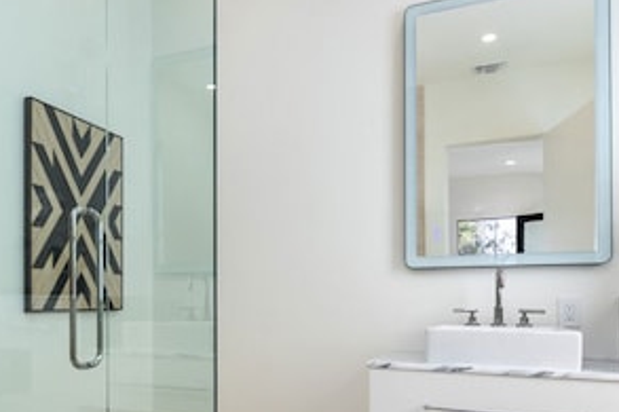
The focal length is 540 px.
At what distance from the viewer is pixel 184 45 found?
1684mm

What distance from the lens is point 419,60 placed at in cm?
247

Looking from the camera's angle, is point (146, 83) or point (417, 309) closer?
point (146, 83)

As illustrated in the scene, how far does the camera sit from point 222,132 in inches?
108

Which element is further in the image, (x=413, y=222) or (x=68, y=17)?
(x=413, y=222)

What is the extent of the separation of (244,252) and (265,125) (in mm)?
613

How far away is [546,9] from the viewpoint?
2354mm

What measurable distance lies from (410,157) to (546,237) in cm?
62

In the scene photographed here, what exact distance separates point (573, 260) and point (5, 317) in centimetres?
203

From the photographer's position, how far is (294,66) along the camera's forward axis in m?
2.69

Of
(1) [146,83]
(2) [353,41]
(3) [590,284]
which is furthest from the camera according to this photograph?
(2) [353,41]

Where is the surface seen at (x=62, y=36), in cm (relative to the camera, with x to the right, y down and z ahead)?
(-82, -54, 182)

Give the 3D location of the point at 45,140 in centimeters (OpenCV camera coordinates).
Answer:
(-88, -21, 178)

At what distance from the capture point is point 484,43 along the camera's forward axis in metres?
2.40

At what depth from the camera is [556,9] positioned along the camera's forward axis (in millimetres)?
2340

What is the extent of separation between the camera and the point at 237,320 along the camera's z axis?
2568 mm

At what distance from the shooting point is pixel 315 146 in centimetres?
259

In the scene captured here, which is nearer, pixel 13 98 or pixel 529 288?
pixel 13 98

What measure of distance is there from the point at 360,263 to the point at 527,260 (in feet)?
2.17

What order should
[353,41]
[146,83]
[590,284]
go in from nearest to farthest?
[146,83]
[590,284]
[353,41]

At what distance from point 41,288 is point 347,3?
183 centimetres

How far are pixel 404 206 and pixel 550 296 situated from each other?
67 centimetres

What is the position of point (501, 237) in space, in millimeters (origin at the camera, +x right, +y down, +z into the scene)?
(746, 147, 2241)
